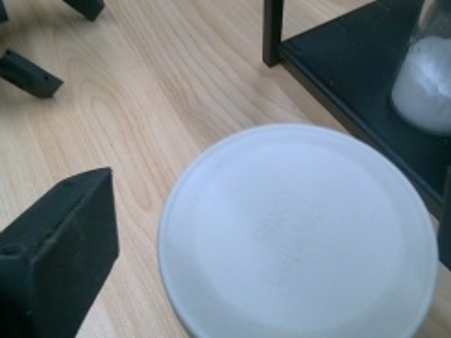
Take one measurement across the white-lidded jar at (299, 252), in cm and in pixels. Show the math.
Physical span ≈ 5.1 cm
Endpoints: (158, 252), (437, 252)
Apparent span = 437 − 158 = 279 px
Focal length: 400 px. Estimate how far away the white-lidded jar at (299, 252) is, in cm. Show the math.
Depth = focal length × physical span ÷ apparent span = 400 × 5.1 ÷ 279 = 7.3 cm
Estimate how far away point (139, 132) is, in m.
0.26
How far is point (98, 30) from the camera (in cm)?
31.8
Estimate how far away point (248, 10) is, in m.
0.33
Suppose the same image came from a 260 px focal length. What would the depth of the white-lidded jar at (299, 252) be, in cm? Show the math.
Depth = focal length × physical span ÷ apparent span = 260 × 5.1 ÷ 279 = 4.8 cm
